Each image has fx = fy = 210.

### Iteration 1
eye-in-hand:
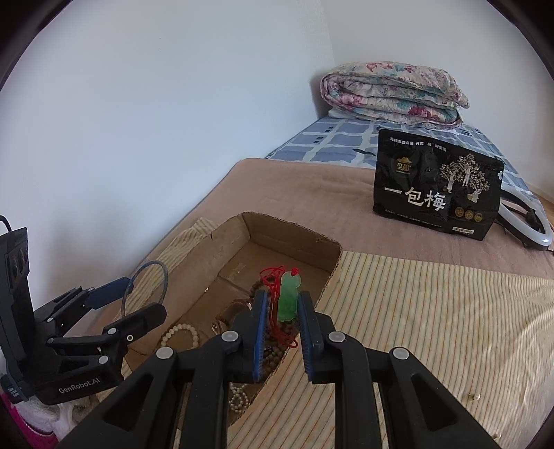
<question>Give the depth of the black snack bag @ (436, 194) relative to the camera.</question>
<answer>roughly 27.0 centimetres</answer>
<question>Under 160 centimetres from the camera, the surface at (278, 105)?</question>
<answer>yes</answer>
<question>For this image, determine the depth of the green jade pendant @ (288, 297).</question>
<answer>roughly 11.6 centimetres</answer>

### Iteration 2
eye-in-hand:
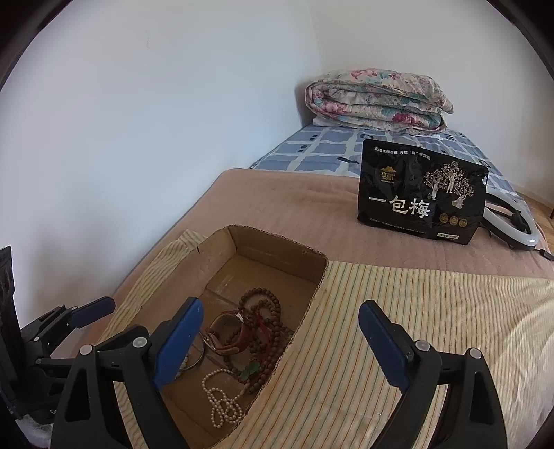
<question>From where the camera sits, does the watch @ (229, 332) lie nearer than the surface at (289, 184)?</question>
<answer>yes</answer>

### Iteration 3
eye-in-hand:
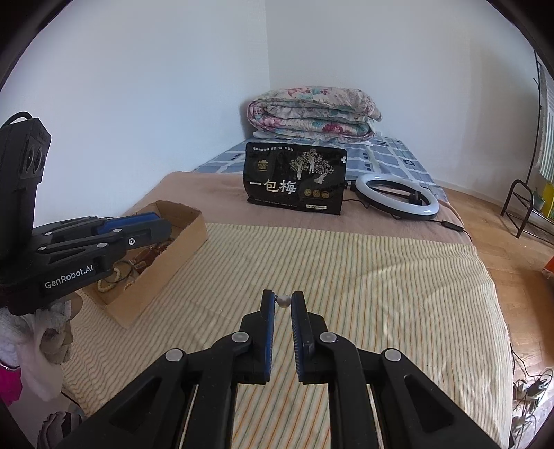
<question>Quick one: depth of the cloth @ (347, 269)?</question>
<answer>roughly 33.9 centimetres</answer>
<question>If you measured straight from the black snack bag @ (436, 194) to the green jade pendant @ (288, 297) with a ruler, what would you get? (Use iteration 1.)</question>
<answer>roughly 31.3 centimetres</answer>
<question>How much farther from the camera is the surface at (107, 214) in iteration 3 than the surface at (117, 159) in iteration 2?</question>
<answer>19.0 centimetres</answer>

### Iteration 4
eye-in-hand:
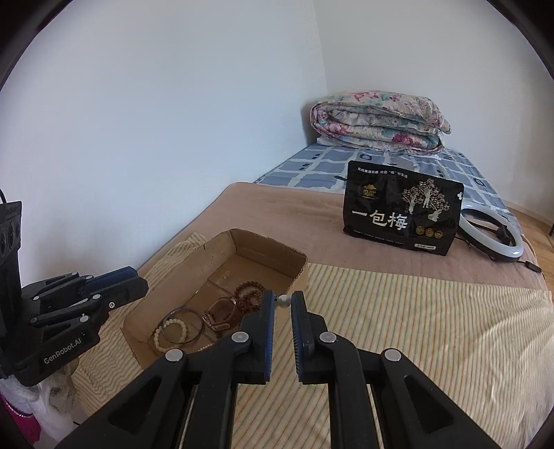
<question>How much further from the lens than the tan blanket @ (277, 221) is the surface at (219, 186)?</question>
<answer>roughly 13.3 centimetres</answer>
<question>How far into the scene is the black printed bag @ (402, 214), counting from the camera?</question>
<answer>roughly 35.2 centimetres</answer>
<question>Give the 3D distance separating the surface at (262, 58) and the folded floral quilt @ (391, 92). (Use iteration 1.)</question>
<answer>roughly 61.3 centimetres</answer>

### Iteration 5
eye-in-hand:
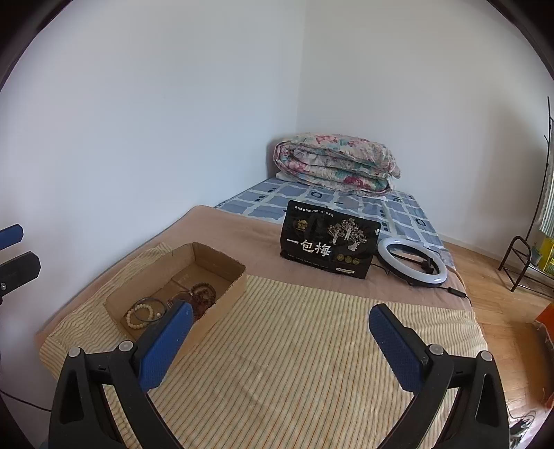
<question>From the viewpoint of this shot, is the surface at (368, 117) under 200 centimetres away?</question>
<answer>yes</answer>
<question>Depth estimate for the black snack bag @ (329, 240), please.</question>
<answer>roughly 51.1 centimetres</answer>
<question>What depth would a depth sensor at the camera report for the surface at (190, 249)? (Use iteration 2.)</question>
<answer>roughly 37.7 centimetres</answer>
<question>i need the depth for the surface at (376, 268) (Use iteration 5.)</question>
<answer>roughly 54.8 centimetres</answer>
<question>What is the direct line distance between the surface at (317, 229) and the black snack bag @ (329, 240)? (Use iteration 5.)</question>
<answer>roughly 4.0 centimetres</answer>
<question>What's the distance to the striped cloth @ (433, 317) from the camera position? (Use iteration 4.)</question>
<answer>roughly 24.2 centimetres</answer>
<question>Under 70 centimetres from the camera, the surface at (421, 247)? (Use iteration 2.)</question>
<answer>yes</answer>
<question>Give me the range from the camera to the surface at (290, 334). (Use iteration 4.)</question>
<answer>roughly 27.4 centimetres</answer>
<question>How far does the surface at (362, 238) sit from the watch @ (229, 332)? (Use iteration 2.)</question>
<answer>roughly 25.6 centimetres</answer>
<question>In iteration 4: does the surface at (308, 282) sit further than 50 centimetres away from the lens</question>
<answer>no</answer>
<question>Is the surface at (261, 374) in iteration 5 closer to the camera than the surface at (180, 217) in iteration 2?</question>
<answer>yes</answer>
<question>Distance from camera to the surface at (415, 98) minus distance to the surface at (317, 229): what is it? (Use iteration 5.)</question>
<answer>roughly 56.8 centimetres</answer>
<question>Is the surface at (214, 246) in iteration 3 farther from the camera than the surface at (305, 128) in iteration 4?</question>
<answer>no</answer>
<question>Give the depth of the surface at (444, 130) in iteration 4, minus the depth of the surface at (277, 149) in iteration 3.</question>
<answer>24.7 centimetres</answer>
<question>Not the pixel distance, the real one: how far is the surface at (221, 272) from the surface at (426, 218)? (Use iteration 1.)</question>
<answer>roughly 34.7 centimetres</answer>
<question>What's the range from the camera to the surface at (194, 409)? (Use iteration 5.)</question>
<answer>roughly 21.6 centimetres</answer>
